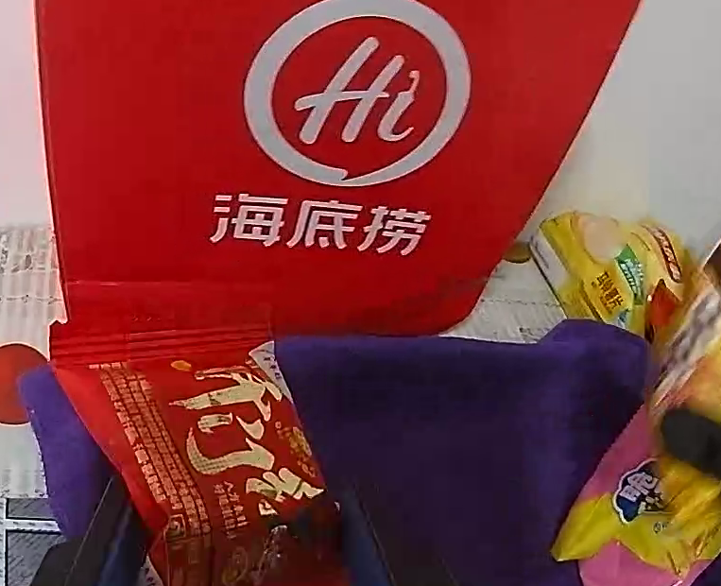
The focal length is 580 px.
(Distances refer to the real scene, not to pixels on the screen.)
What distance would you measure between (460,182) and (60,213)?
169 mm

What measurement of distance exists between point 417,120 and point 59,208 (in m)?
0.145

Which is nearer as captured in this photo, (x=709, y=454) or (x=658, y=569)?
(x=709, y=454)

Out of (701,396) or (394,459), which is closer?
(701,396)

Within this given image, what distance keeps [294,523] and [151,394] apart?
0.039 metres

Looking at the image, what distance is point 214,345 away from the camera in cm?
12.5

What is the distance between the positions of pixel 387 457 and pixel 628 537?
0.132 m

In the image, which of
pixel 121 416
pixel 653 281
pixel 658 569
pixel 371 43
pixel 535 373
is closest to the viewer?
pixel 121 416

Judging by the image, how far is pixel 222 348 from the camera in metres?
0.125

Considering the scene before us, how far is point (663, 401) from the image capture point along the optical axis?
17.2 centimetres

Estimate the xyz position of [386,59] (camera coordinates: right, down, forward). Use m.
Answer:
(0.012, -0.082, 0.195)

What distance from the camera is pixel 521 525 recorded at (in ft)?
0.905

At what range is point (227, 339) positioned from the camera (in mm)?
127

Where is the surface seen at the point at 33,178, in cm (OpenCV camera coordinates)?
(-19.2, -7.3, 30.4)

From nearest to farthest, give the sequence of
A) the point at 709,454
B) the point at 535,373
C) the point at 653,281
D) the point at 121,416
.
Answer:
the point at 121,416 → the point at 709,454 → the point at 535,373 → the point at 653,281

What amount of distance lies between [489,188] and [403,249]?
0.050m

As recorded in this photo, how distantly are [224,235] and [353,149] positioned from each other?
0.067 m

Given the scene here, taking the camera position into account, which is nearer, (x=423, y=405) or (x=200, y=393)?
(x=200, y=393)

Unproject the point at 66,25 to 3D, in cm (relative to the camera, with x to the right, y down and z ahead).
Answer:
(-8.7, -8.7, 15.2)

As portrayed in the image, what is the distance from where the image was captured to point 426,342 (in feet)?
0.974

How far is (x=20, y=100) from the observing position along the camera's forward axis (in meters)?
0.268

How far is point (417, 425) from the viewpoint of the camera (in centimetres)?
29.2

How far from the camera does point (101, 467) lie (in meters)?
0.198
